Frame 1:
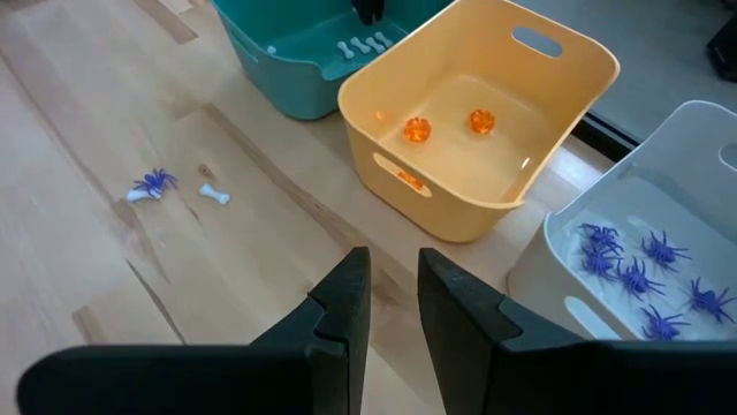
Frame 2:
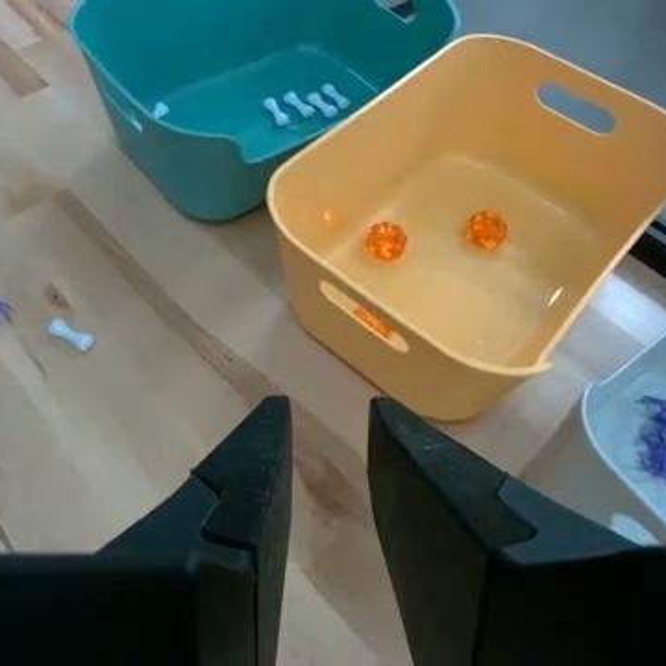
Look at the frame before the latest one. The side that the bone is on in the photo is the left.
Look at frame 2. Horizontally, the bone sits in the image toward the left.
